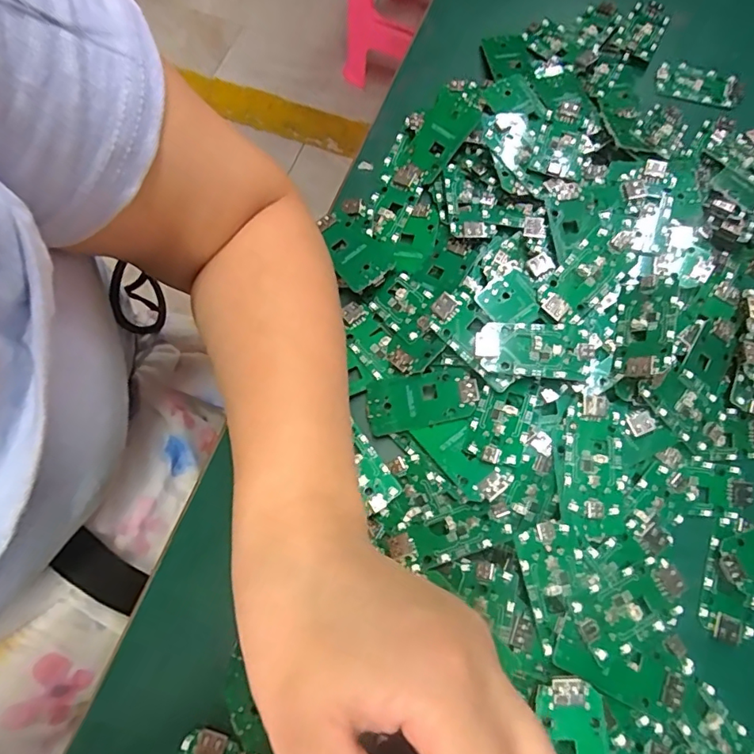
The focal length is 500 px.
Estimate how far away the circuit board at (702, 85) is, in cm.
37.7
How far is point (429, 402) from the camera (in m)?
0.28
